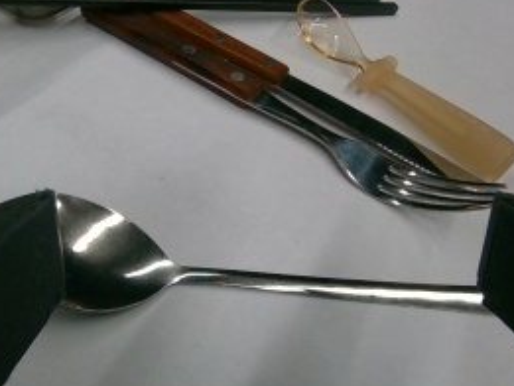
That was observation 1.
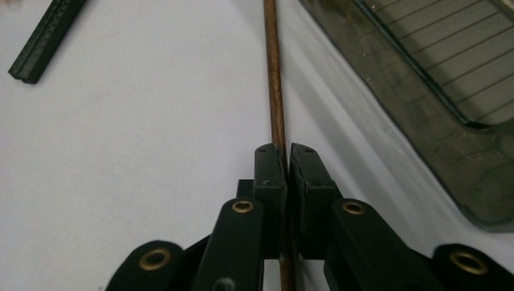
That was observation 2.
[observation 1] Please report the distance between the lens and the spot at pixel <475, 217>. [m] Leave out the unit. 0.181
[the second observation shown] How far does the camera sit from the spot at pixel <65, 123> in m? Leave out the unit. 0.127
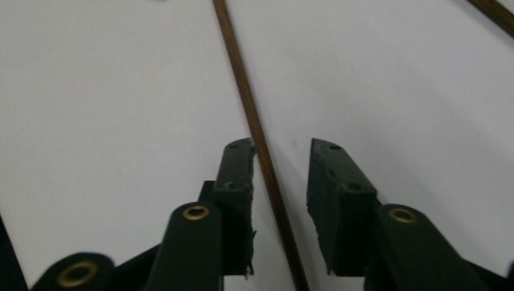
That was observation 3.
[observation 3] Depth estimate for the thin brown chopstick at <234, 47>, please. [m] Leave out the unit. 0.151
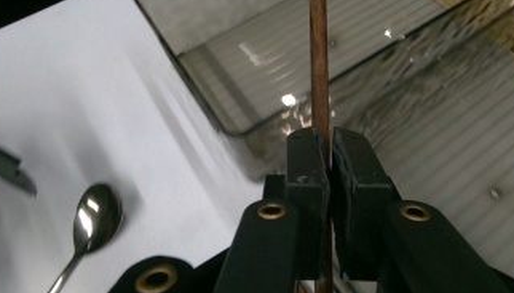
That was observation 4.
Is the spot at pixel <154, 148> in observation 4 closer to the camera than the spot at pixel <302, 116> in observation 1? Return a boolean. False
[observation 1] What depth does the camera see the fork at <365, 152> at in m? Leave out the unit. 0.183
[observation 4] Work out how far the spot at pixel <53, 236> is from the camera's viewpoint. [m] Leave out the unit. 0.264
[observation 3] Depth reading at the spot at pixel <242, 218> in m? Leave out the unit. 0.071
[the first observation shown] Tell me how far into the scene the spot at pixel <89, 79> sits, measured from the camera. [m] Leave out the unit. 0.184
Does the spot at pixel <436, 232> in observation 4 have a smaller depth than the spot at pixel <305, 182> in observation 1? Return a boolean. True
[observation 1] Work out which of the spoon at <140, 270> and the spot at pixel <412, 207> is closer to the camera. spoon at <140, 270>
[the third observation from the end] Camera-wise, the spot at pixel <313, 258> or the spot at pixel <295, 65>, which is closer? spot at pixel <313, 258>
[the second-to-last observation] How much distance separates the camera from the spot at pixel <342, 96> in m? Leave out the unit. 0.138
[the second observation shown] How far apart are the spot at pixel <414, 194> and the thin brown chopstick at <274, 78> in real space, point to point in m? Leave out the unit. 0.080
